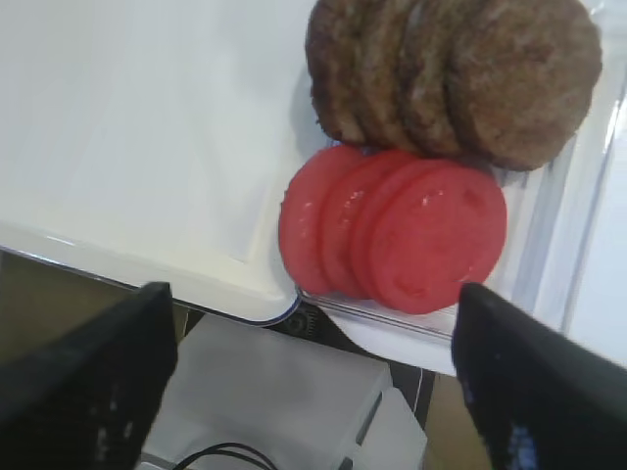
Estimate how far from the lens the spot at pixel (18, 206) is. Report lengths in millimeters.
348 millimeters
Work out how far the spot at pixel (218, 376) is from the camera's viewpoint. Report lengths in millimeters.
840 millimeters
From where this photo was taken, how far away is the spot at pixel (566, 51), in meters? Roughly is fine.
0.24 meters
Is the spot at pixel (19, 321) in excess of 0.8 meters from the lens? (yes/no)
Yes
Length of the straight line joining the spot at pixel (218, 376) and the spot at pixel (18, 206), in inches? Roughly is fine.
22 inches
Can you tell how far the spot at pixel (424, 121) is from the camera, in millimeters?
230 millimeters
